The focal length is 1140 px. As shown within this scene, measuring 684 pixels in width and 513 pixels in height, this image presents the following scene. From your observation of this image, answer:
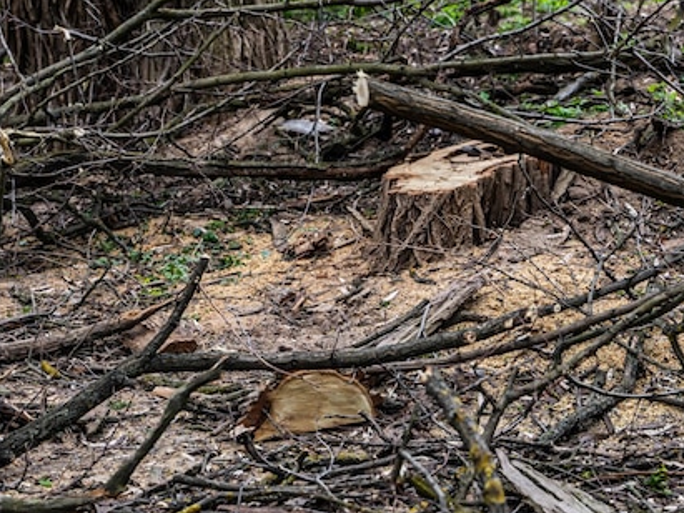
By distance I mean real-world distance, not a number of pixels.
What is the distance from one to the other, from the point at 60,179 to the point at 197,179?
2.72 feet

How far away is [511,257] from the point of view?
19.1ft

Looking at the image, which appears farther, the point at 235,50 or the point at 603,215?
the point at 235,50

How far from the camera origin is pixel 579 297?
16.1 feet

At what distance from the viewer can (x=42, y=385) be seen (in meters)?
5.02

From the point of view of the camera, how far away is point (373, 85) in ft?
13.9

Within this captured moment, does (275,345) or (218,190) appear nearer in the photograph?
(275,345)

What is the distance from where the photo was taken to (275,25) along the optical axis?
26.6 feet

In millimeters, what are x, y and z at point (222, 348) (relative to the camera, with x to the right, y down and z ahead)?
(-566, 436, 5369)

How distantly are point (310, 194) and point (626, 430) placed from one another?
9.46 ft

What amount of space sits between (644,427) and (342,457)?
1.20 m

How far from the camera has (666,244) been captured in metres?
5.79

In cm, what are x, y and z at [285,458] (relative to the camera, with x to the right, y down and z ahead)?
(-21, 74, 418)

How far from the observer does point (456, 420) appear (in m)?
3.07

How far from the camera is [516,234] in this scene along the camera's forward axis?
20.0ft

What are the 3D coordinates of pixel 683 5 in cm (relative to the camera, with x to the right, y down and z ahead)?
(192, -141, 647)

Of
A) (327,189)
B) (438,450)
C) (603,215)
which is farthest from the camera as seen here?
(327,189)

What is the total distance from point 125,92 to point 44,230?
1.25 metres

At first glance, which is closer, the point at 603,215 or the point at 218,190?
the point at 603,215

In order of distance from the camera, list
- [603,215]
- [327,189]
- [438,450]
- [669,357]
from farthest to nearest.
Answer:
[327,189] > [603,215] > [669,357] > [438,450]

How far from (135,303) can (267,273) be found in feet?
2.44

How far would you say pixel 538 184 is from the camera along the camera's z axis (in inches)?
245

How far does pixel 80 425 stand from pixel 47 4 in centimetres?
416
